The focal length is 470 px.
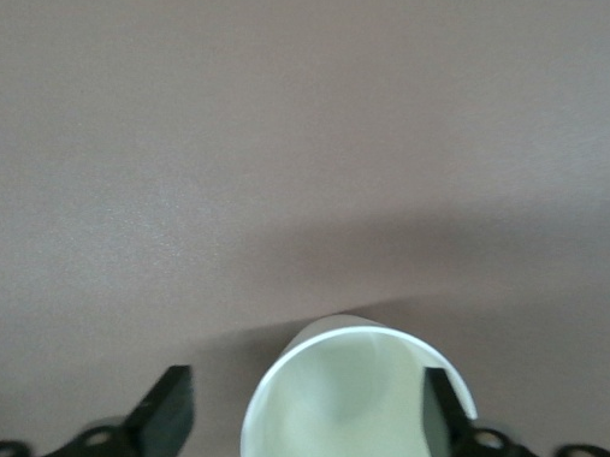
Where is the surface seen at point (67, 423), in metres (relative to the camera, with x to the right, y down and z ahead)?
(-0.113, 0.093, 0.230)

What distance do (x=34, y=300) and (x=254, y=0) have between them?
0.182 meters

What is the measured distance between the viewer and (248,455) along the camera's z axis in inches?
5.82

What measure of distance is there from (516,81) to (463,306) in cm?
12.1

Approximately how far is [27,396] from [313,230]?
0.158 metres

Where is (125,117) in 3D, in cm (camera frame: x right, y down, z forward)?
(-8.8, -5.5, 23.3)

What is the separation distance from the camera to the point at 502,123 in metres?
0.235

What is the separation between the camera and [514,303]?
0.766ft

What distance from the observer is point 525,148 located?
0.235 meters

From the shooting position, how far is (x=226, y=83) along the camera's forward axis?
0.234m

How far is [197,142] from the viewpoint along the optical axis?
233mm

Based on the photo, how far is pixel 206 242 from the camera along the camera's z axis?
232mm

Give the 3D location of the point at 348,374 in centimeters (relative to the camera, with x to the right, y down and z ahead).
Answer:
(2.1, 7.2, 22.9)

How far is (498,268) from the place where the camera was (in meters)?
0.234

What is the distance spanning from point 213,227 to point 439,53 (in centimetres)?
14.6

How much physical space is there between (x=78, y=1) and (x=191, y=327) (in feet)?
0.556

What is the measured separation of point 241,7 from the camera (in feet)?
0.770

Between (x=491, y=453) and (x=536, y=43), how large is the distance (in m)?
0.216
